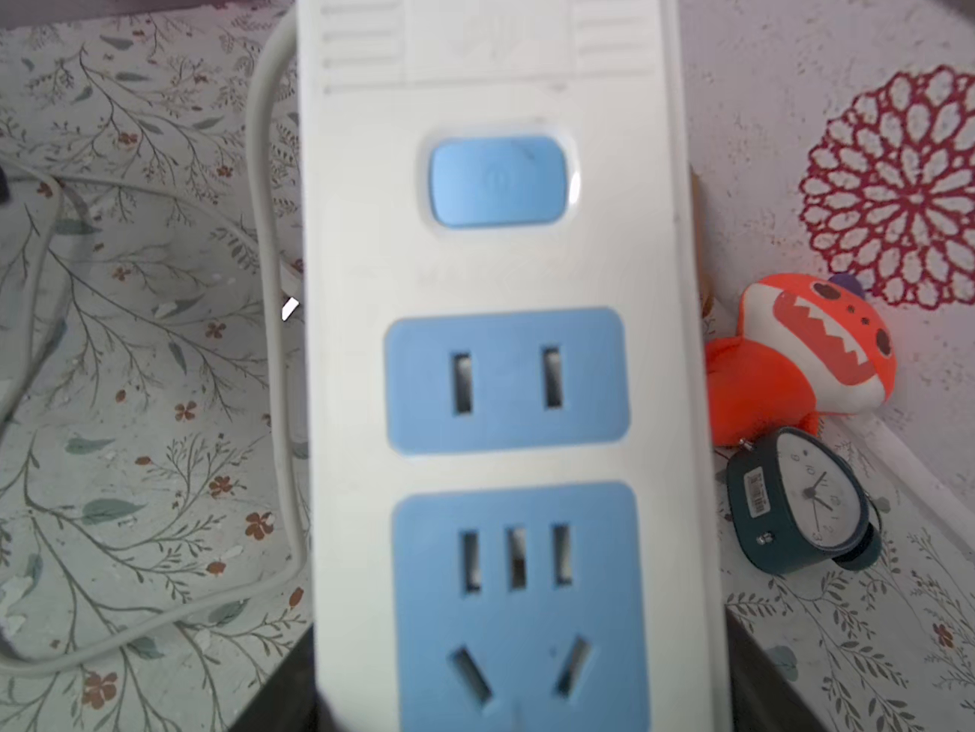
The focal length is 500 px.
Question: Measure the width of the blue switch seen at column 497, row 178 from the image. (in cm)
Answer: 1.3 cm

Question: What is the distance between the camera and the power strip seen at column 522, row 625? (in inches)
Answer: 2.7 in

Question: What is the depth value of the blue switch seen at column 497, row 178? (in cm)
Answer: 7.5 cm

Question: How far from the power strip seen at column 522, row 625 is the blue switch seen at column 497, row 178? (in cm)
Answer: 5.9 cm

